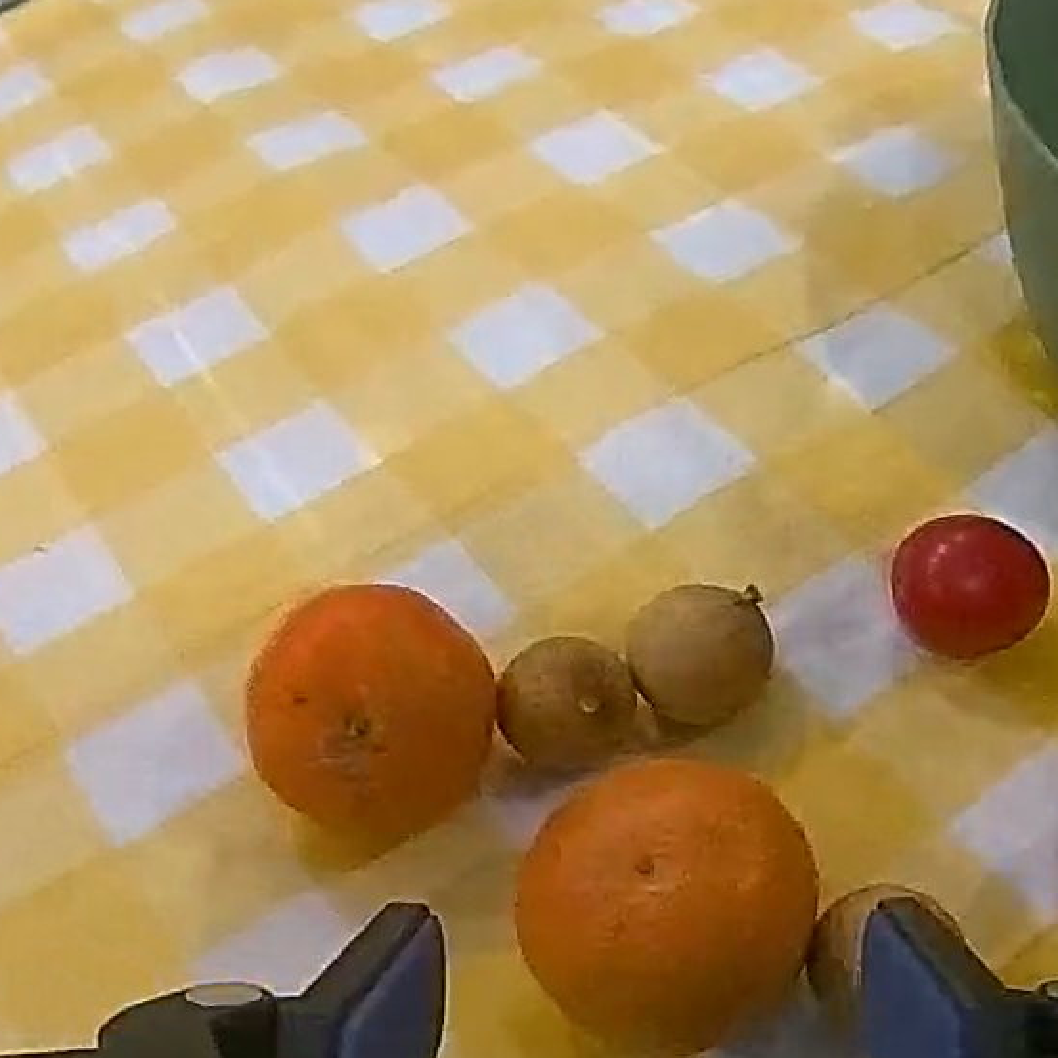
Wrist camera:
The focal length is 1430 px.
Which way, leftward or rightward in the camera's view, must the red cherry tomato @ (969, 582) be slid to knock into the orange @ (670, 902)?
=> Leftward.
If a divider were set up midway between the orange @ (670, 902) and the red cherry tomato @ (969, 582), which compartment would the orange @ (670, 902) end up in, from the camera's view: right or left?
=> Left.
